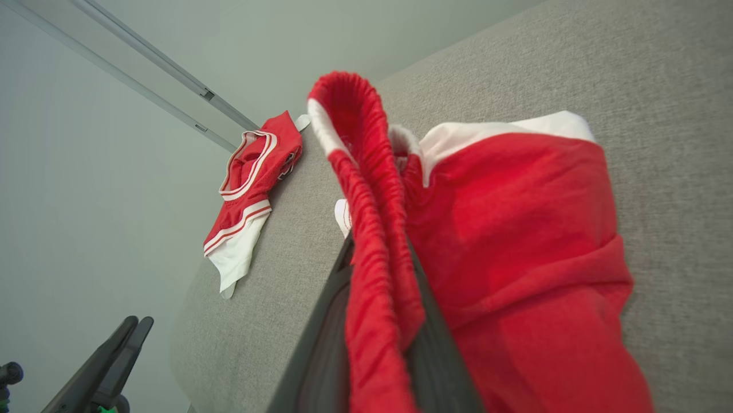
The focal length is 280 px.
Of pixel (511,112) and pixel (241,150), nearest the camera position is pixel (511,112).
Pixel (158,253) lies at roughly 28 in from the camera.
Pixel (629,28) has a depth from the camera of 6 in.
The camera is separated from pixel (587,25) by 7 in.
